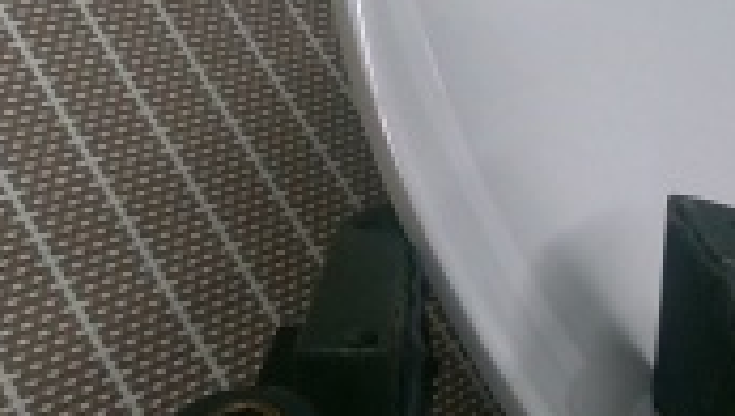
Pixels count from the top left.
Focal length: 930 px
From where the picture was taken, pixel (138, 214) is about 145 mm away.
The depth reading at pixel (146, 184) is 149 mm.
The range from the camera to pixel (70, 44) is 157 mm.
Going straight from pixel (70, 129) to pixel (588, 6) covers 83 mm.
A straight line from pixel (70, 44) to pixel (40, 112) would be 15 mm long.
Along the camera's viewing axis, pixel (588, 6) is 144 mm out.
